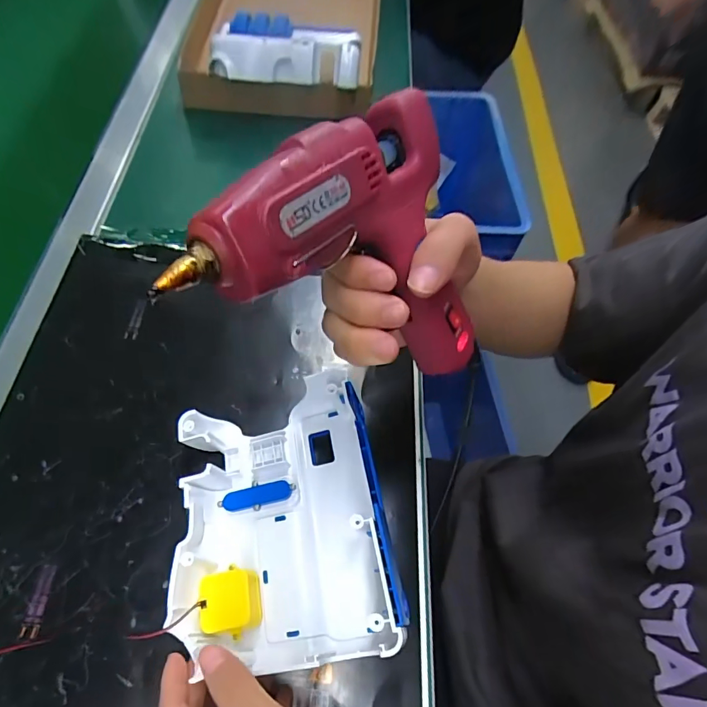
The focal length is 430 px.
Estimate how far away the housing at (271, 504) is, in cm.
29.6
